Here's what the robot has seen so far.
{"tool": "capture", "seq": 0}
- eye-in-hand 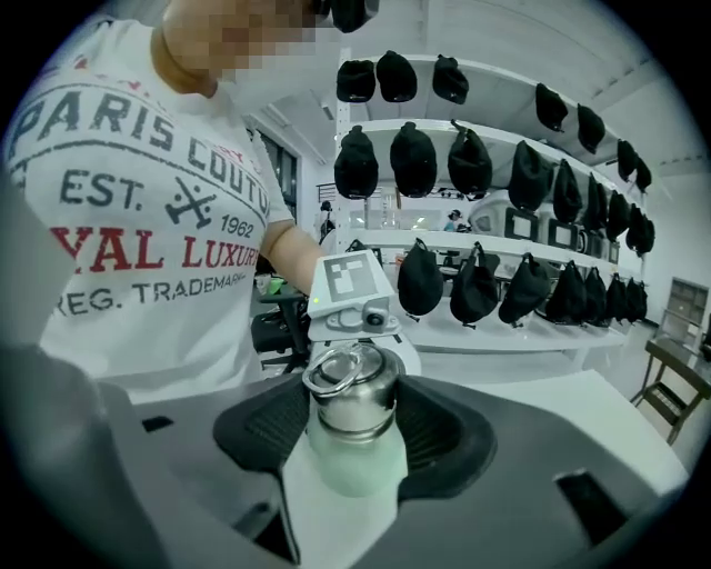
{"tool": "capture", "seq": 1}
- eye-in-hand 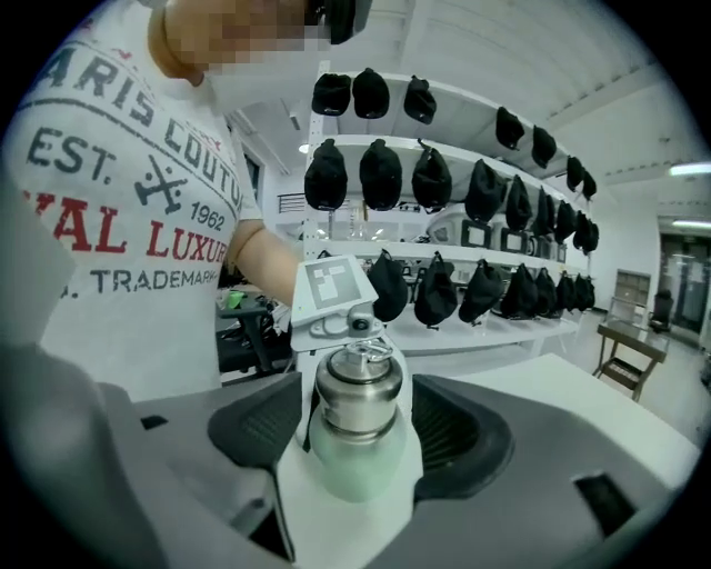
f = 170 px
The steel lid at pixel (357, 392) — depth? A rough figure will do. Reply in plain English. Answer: The range from the camera to the steel lid at pixel (357, 392) is 8 centimeters.
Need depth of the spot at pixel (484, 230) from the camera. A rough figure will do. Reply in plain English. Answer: In this image, the depth of the spot at pixel (484, 230) is roughly 73 centimeters.
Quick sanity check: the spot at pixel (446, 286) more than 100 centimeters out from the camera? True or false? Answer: False.
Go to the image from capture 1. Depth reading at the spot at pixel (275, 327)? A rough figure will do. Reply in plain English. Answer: Looking through the camera, the spot at pixel (275, 327) is about 109 centimeters away.
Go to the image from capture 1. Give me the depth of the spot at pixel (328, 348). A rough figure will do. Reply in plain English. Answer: The depth at the spot at pixel (328, 348) is 17 centimeters.
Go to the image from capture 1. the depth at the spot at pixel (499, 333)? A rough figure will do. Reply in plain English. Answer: The spot at pixel (499, 333) is at a depth of 68 centimeters.
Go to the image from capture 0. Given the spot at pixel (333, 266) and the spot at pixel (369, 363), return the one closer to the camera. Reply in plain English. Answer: Between the spot at pixel (333, 266) and the spot at pixel (369, 363), the one that comes first in depth is the spot at pixel (369, 363).
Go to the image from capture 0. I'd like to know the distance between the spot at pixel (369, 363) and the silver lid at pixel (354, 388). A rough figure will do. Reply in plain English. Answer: Measured point to point, the spot at pixel (369, 363) and the silver lid at pixel (354, 388) are 2 centimeters apart.
